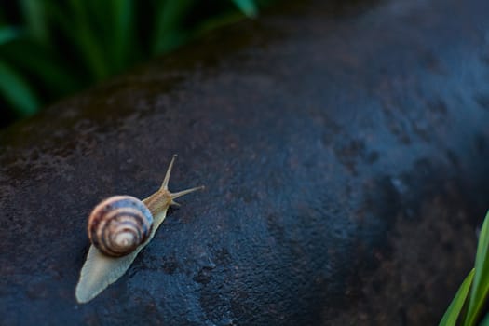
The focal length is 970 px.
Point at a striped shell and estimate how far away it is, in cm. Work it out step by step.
Pixel: (119, 225)
Edges: (91, 242), (147, 209)
Apparent size = √((147 - 91)² + (242 - 209)²) = 65 px
Physical size ≈ 2.5 cm
Depth = focal length × physical size / apparent size = 970 × 2.5 / 65 = 37.3 cm
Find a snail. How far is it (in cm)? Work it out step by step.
Pixel: (121, 235)
Edges: (76, 300), (175, 155)
Apparent size = √((175 - 76)² + (300 - 155)²) = 176 px
Physical size ≈ 6.7 cm
Depth = focal length × physical size / apparent size = 970 × 6.7 / 176 = 36.9 cm
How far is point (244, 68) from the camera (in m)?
0.477
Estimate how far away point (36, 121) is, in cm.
44.7
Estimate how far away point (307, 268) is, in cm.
40.8
